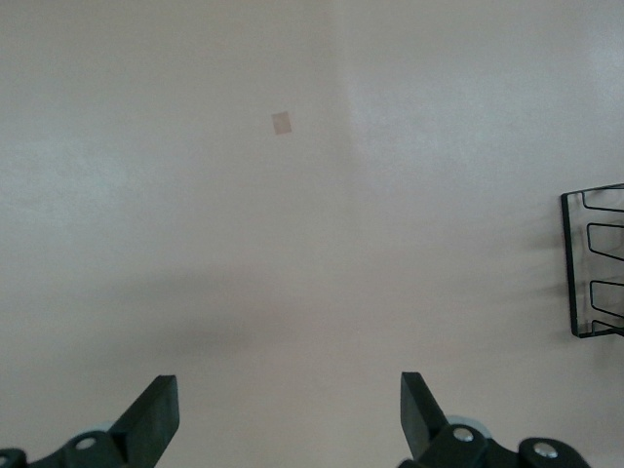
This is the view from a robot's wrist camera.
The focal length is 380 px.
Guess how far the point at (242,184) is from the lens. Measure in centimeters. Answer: Roughly 55.5 centimeters.
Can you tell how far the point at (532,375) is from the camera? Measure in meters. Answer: That's 0.595 meters.
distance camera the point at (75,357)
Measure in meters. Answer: Close to 0.580 meters.
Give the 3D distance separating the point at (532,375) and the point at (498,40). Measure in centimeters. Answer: Roughly 51.3 centimeters in a straight line.
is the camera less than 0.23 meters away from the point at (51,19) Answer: no
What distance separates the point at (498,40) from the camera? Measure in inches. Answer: It's roughly 21.2 inches from the lens.
